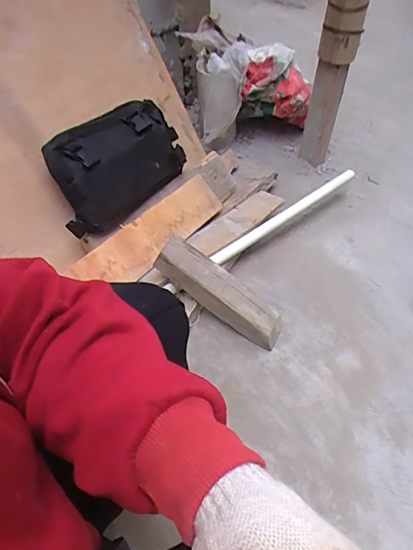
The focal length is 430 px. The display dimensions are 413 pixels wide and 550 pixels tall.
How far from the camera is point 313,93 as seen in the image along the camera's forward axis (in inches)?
41.86

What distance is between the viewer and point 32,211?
28.68 inches

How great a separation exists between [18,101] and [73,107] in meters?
0.092

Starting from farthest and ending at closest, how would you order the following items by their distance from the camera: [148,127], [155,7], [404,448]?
1. [155,7]
2. [148,127]
3. [404,448]

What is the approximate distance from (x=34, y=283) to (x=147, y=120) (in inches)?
22.62

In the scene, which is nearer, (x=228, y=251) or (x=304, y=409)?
(x=304, y=409)

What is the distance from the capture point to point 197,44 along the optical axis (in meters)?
1.003

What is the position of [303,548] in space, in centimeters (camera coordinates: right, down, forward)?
(4.4, 12.4, 19.7)

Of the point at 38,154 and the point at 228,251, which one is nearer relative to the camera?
the point at 38,154

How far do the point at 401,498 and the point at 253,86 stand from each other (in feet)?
2.766

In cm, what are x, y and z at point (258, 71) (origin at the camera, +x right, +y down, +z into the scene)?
(11.3, -44.1, 93.8)

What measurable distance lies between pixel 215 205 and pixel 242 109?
0.321 metres

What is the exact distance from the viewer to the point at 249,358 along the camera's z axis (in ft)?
2.448

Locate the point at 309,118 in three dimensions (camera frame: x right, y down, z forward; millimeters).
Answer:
(265, -403, 1121)

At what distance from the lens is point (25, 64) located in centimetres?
71.4

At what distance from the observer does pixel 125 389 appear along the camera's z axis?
27.9 centimetres

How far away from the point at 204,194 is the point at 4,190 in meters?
0.368

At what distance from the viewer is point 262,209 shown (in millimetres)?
880

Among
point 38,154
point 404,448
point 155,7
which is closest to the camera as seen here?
point 404,448

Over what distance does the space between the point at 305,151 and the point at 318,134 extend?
97mm

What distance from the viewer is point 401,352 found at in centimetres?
74.8

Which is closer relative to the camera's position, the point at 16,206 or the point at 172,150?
the point at 16,206

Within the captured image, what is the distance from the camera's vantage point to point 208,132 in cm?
103.2
